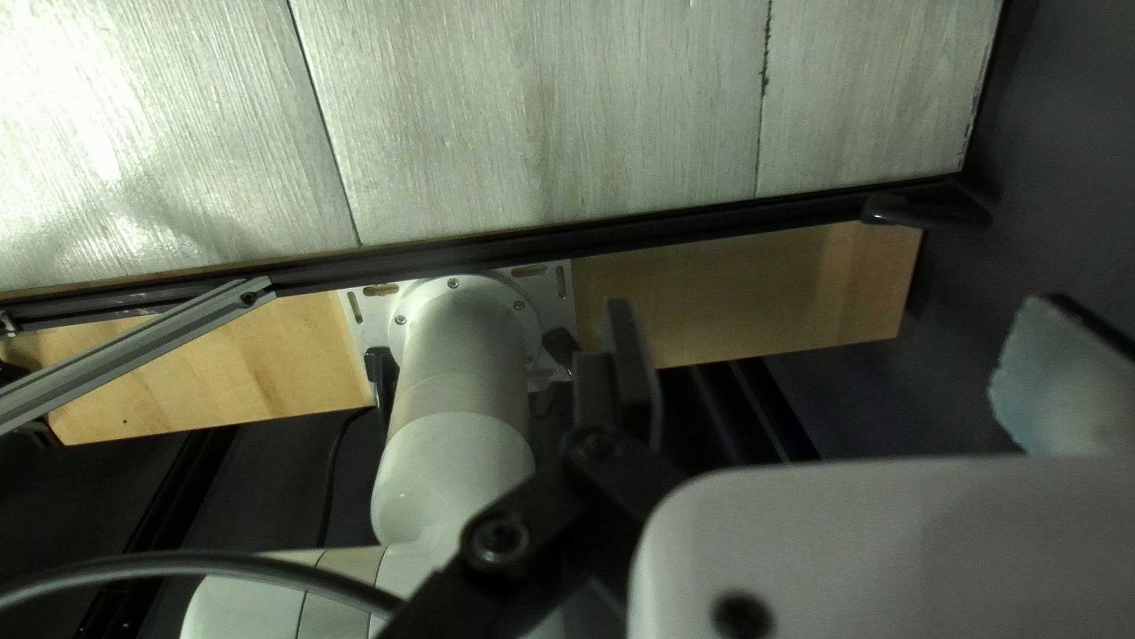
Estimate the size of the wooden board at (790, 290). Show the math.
Physical size ≈ 28.7 cm
Endpoints: (577, 319), (911, 274)
Size in pixels = √((911 - 577)² + (319 - 274)²) = 337 px
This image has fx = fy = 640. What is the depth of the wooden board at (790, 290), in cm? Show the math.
Depth = focal length × physical size / size in pixels = 640 × 28.7 / 337 = 54.5 cm
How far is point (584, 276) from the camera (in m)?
0.516
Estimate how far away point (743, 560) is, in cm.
7.3
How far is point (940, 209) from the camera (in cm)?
47.4
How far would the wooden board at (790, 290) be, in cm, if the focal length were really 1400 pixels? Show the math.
Depth = focal length × physical size / size in pixels = 1400 × 28.7 / 337 = 119.2 cm
